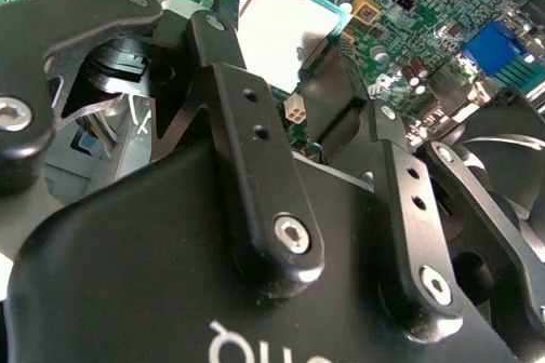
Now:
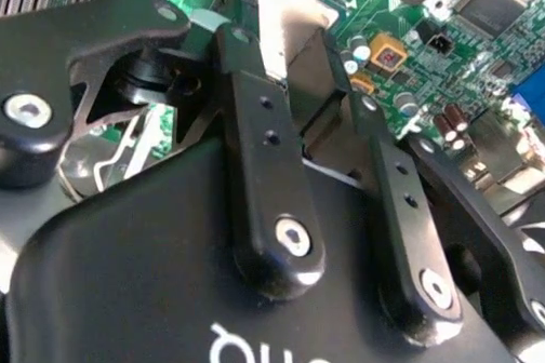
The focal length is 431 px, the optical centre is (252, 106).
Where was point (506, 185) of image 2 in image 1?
[454, 118]
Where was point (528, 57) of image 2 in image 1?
[474, 20]
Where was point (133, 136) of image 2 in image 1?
hidden
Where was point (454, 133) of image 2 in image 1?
[417, 79]
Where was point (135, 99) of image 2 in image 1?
moved
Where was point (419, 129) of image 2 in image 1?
[390, 78]
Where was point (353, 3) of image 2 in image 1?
out of view
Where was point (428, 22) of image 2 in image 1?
out of view
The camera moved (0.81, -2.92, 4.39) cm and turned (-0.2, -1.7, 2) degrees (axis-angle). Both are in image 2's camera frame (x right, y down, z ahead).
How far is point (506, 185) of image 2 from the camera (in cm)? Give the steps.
In image 1: (454, 118)
Lens distortion: small
Corrected for the turn = (454, 118) rotated by (0.2, 1.7, -2) degrees = (470, 109)
Shift in y = 109 - 185 = -76 px
Pixels from centre = 109 - 106 = 3 px
Depth = (focal length * move down - pixels from centre * move ahead) / shift = (431 * (-2.92) - 3 * 4.39) / (-76) = (-1258.52 - 13.17) / (-76) = -1271.69 / (-76) = 16.7 cm
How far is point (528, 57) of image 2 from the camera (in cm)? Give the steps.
In image 1: (474, 20)
Lens distortion: small
Corrected for the turn = (474, 20) rotated by (0.2, 1.7, -2) degrees = (487, 9)
Shift in y = 9 - 57 = -48 px
Pixels from centre = 9 - 106 = -97 px
Depth = (focal length * move down - pixels from centre * move ahead) / shift = (431 * (-2.92) - (-97) * 4.39) / (-48) = (-1258.52 - (-425.83)) / (-48) = -832.69 / (-48) = 17.3 cm
